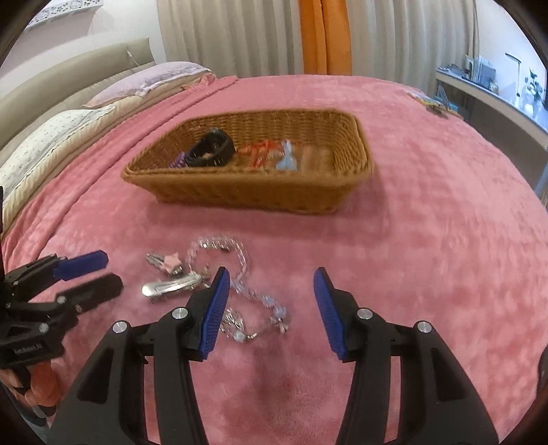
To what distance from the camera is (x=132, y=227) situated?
227mm

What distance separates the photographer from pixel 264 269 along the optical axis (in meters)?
0.17

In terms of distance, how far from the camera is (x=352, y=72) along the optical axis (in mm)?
1420

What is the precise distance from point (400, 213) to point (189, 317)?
216mm

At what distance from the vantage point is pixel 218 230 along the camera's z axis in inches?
8.20

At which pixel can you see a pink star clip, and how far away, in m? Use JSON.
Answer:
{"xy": [170, 264], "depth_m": 0.175}

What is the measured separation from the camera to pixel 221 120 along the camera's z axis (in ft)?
1.03

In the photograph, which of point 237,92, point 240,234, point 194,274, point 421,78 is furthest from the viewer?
point 421,78

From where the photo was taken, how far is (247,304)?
15.1cm

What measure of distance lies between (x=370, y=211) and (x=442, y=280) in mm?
105

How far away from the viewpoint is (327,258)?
17.2 centimetres

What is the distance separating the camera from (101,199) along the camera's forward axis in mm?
292

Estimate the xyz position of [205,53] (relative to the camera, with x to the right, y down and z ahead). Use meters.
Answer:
(-0.657, -1.638, 1.482)

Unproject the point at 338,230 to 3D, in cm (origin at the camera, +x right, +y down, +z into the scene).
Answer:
(6.2, 0.7, 19.2)

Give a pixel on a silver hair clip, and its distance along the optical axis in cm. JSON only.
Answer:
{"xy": [171, 288], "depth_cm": 15.7}

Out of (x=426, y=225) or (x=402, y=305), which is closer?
(x=402, y=305)

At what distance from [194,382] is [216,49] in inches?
88.33

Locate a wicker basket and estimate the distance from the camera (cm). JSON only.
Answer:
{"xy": [240, 192], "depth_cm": 19.8}

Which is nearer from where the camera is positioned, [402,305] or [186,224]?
[402,305]

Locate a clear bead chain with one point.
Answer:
(245,262)

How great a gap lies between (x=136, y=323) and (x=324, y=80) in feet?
3.69
